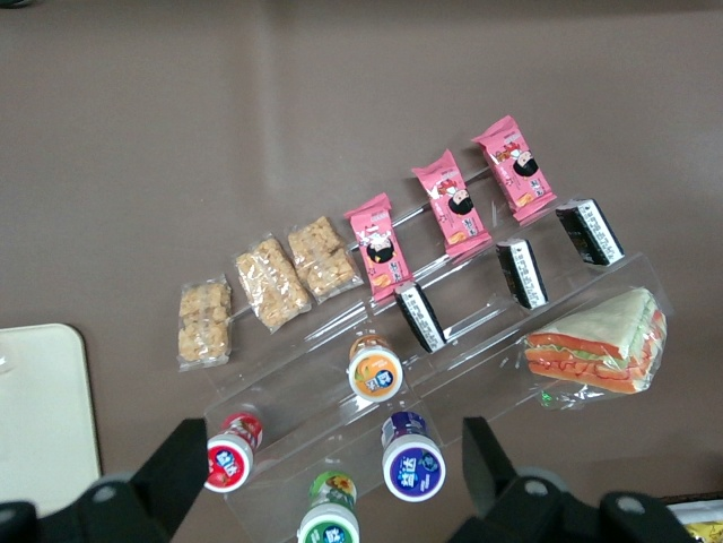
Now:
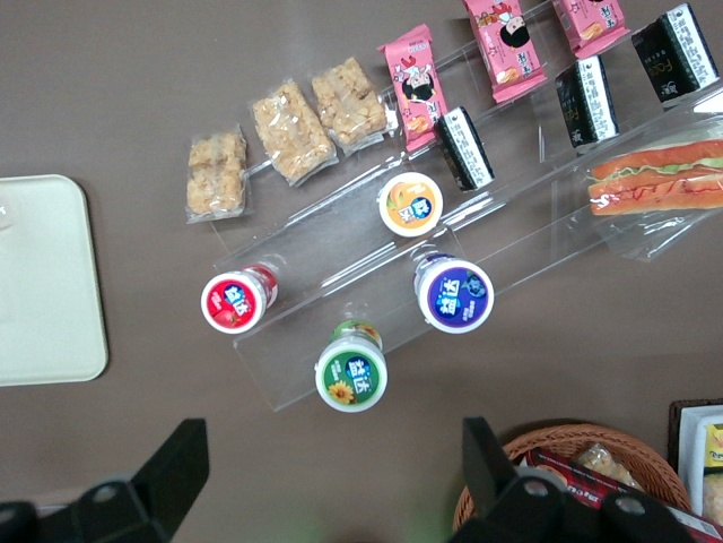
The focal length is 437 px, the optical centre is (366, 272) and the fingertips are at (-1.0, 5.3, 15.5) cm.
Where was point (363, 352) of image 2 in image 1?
[338, 521]
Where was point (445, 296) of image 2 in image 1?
[405, 472]
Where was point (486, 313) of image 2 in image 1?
[440, 483]
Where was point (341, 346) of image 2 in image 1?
[319, 517]
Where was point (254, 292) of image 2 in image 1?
[242, 455]
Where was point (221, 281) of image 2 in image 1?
[213, 447]
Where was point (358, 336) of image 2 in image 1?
[334, 501]
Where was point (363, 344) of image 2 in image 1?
[338, 513]
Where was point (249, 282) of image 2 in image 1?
[237, 446]
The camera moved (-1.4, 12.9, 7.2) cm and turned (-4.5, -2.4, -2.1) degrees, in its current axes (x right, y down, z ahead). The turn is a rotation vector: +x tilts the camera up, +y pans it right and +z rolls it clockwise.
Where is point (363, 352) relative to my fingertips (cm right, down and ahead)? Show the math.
Same point in image 1: (338, 521)
Lens distortion: small
With the camera's turn undone = (338, 521) rotated by (4.5, 2.4, 2.1) degrees = (349, 476)
Parallax in y = 476 − 352 = 124 px
Pixels from centre = 476 − 272 = 204 px
Depth = (focal length × move down − pixels from centre × move ahead) ÷ parallax = (437 × 12.9 − 204 × 7.2) ÷ 124 = (5637.3 − 1468.8) ÷ 124 = 4168.5 ÷ 124 = 33.6 cm
Right of the camera = (x − centre x) × depth ÷ focal length = (363 − 366) × 33.6 ÷ 437 = -0.2 cm
Down from the camera = (y − centre y) × depth ÷ focal length = (352 − 272) × 33.6 ÷ 437 = 6.2 cm
Offset = (right, down, depth) − fingertips = (-0.2, 6.2, 33.6) − (-1.0, 5.3, 15.5) = (0.8, 0.9, 18.1) cm
Would closing now pinch that exact spot? no
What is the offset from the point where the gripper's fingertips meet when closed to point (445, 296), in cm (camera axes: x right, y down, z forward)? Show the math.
Same point in image 1: (405, 472)
Lens distortion: small
With the camera's turn undone = (405, 472) rotated by (4.5, 2.4, 2.1) degrees = (415, 434)
Parallax in y = 434 − 296 = 138 px
Pixels from centre = 434 − 272 = 162 px
Depth = (focal length × move down − pixels from centre × move ahead) ÷ parallax = (437 × 12.9 − 162 × 7.2) ÷ 138 = (5637.3 − 1166.4) ÷ 138 = 4470.9 ÷ 138 = 32.4 cm
Right of the camera = (x − centre x) × depth ÷ focal length = (445 − 366) × 32.4 ÷ 437 = 5.9 cm
Down from the camera = (y − centre y) × depth ÷ focal length = (296 − 272) × 32.4 ÷ 437 = 1.8 cm
Offset = (right, down, depth) − fingertips = (5.9, 1.8, 32.4) − (-1.0, 5.3, 15.5) = (6.9, -3.5, 16.9) cm
Would closing now pinch that exact spot? no
